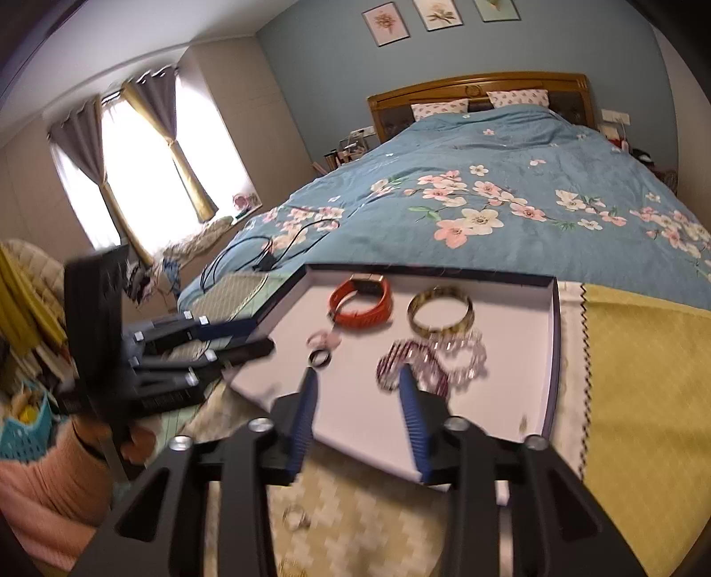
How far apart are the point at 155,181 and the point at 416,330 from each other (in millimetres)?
2628

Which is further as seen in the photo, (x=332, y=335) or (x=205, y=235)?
(x=205, y=235)

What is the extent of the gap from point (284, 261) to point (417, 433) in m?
0.724

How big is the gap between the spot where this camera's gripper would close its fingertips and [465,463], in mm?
75

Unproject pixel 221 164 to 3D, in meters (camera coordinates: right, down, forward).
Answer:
(-1.276, -1.349, 2.096)

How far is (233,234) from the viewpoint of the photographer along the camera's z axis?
215.0cm

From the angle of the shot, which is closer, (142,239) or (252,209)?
(142,239)

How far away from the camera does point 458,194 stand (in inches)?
22.70

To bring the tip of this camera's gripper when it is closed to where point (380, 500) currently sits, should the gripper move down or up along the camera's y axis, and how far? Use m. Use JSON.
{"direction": "down", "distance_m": 0.089}

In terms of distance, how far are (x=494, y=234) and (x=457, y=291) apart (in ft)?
0.857

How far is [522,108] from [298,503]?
1997 millimetres

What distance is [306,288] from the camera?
36.4 centimetres

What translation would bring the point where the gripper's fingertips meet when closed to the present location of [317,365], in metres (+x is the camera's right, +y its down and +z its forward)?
(-0.039, 0.019, 0.122)

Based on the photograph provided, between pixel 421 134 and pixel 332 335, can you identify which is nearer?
pixel 332 335

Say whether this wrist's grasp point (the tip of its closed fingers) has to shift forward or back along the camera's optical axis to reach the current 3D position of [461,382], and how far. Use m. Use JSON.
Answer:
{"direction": "forward", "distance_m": 0.062}

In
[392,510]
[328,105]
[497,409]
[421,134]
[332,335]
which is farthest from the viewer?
[328,105]

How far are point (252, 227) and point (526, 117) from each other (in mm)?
1668

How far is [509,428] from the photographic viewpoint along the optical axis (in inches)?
5.87

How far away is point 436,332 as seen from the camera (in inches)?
8.84

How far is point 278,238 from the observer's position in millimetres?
865

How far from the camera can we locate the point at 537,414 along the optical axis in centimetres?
14.7

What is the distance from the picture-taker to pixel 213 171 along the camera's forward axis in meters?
2.085

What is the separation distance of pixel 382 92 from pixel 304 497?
257.7cm

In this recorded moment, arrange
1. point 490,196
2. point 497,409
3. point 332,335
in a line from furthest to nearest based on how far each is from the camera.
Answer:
1. point 490,196
2. point 332,335
3. point 497,409

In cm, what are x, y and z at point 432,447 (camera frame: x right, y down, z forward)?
(2.3, 4.2, 7.2)

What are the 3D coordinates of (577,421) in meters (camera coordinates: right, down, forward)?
(0.150, 0.078, 0.128)

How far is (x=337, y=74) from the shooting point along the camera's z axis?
1.809 metres
